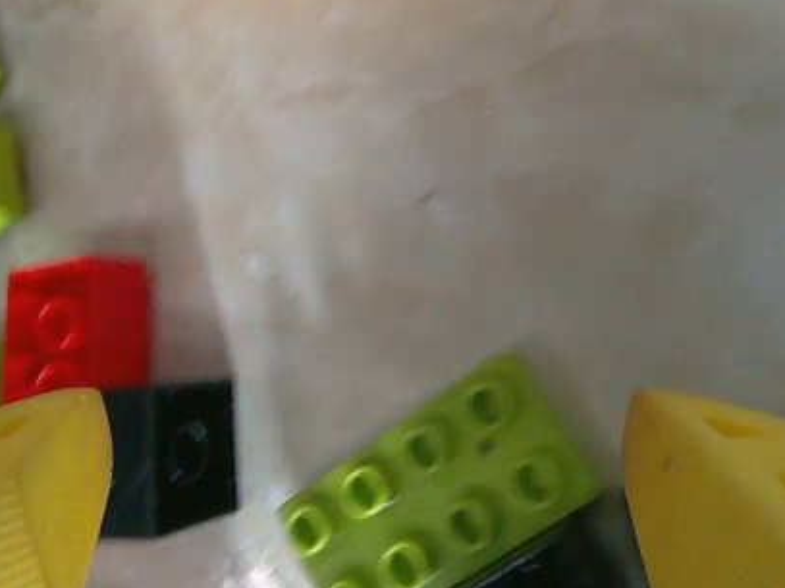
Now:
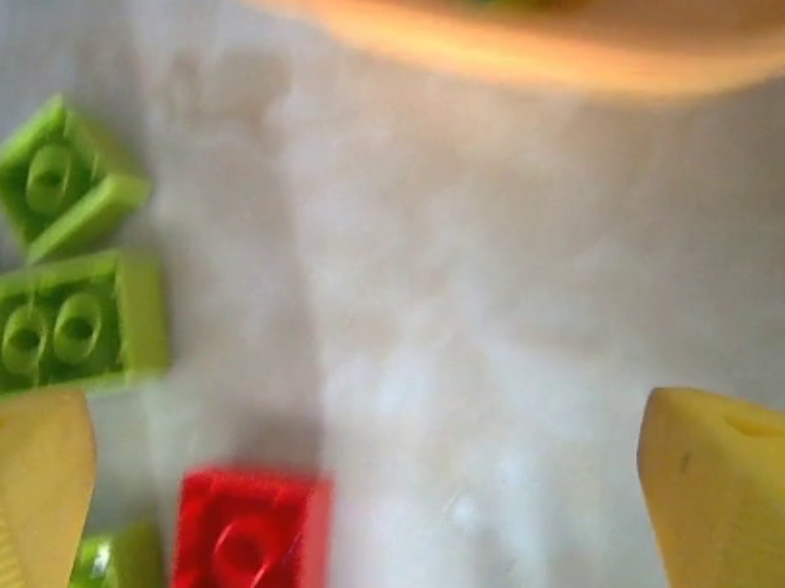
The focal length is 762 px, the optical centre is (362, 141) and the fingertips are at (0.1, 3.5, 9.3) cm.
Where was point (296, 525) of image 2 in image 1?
[88, 289]
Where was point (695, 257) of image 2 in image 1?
out of view
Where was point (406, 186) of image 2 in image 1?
[189, 9]
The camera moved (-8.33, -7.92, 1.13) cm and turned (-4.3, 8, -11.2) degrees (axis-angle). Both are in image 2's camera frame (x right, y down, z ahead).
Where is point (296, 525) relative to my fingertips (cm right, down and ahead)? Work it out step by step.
Match in image 1: (88, 289)
Lens distortion: small
With the camera's turn undone = (88, 289) rotated by (4.3, -8, 11.2) degrees = (-55, 169)
Disparity in y = 169 − 525 = -356 px
Pixels from centre = 169 − 141 = 28 px
Depth = (focal length × move down − pixels from centre × move ahead) / disparity = (762 × (-7.92) − 28 × 1.13) / (-356) = (-6035.04 − 31.64) / (-356) = -6066.68 / (-356) = 17.0 cm
Right of the camera = (x − centre x) × depth / focal length = (296 − 362) × 17.0 / 762 = -1.5 cm
Down from the camera = (y − centre y) × depth / focal length = (525 − 141) × 17.0 / 762 = 8.6 cm
From the fingertips = (right, down, depth) − fingertips = (-1.5, 8.6, 17.0) − (0.1, 3.5, 9.3) = (-1.6, 5.1, 7.7) cm
Would closing now pinch that exact spot? no
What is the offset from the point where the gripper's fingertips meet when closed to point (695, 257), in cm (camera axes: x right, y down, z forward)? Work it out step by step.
Match in image 1: out of view, so can't triangulate
Depth ≈ 17.8 cm
Right of the camera = (x − centre x) × depth / focal length = (695 − 362) × 17.8 / 762 = 7.8 cm
Down from the camera = (y − centre y) × depth / focal length = (257 − 141) × 17.8 / 762 = 2.7 cm
From the fingertips = (right, down, depth) − fingertips = (7.8, 2.7, 17.8) − (0.1, 3.5, 9.3) = (7.7, -0.8, 8.5) cm
Would closing now pinch that exact spot? no
